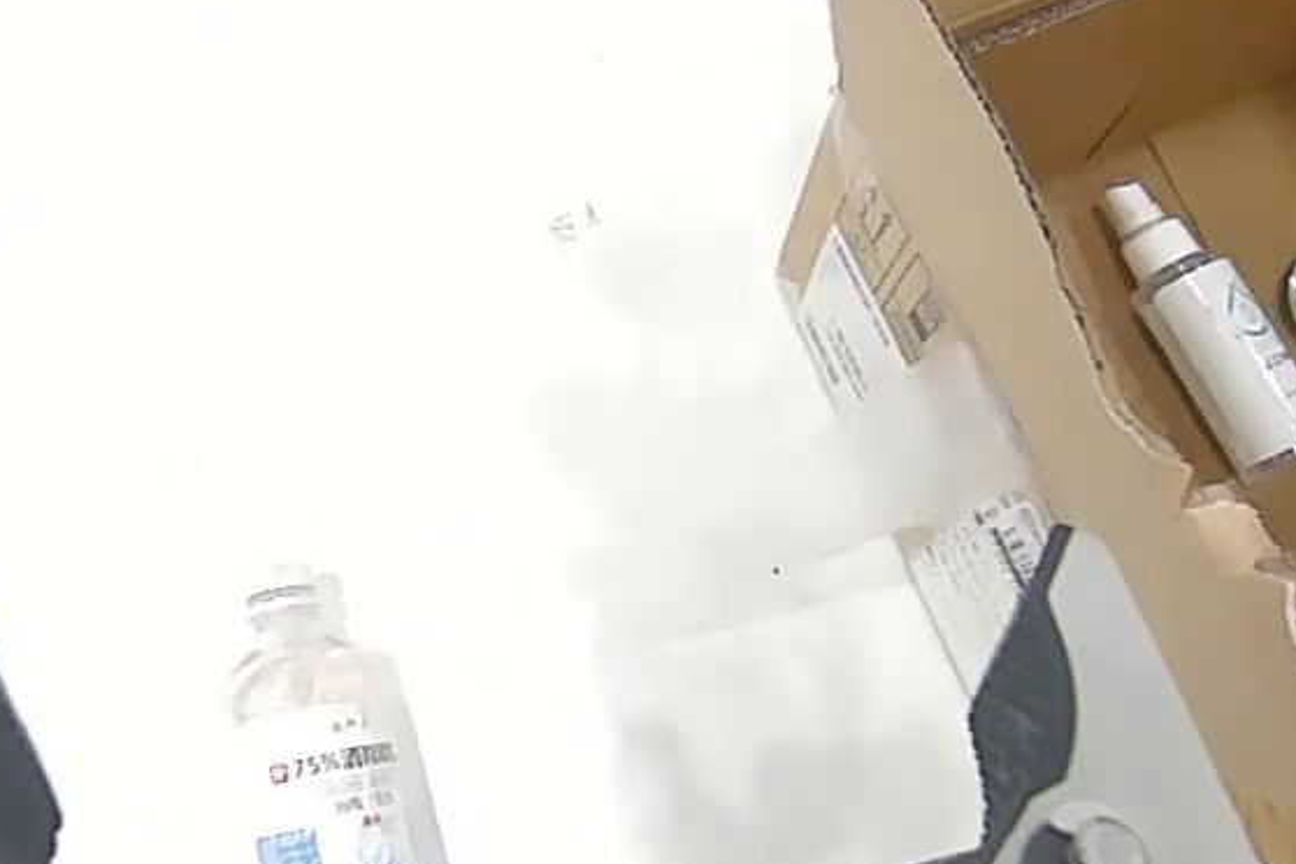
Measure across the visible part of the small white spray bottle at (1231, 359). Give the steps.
Real span ~ 13.3 cm
Edge pixels: (1122, 184), (1293, 458)
Span in the image = sqrt((1293 - 1122)**2 + (458 - 184)**2) = 323 px
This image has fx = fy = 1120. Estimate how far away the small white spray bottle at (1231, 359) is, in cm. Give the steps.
Distance from the camera = focal length * real span / span in the image = 1120 * 13.3 / 323 = 46.1 cm
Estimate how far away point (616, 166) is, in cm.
51.8
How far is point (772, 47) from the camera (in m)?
0.523
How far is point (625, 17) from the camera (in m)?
0.528
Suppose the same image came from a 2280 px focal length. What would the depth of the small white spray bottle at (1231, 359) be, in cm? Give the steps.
Distance from the camera = focal length * real span / span in the image = 2280 * 13.3 / 323 = 93.9 cm
